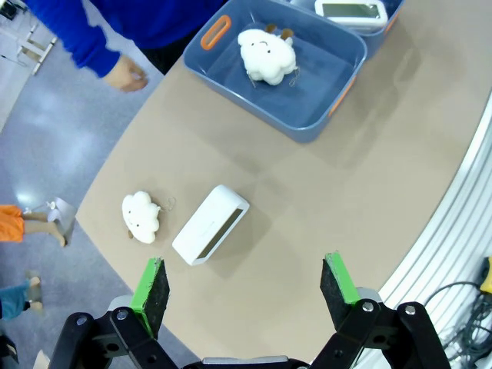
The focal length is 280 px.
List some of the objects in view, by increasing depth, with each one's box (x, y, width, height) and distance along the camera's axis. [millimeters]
1. white cloud plush toy: [238, 25, 59, 60]; 413 mm
2. blue plastic bin: [184, 0, 183, 142]; 468 mm
3. white cloud plush toy: [122, 191, 39, 53]; 496 mm

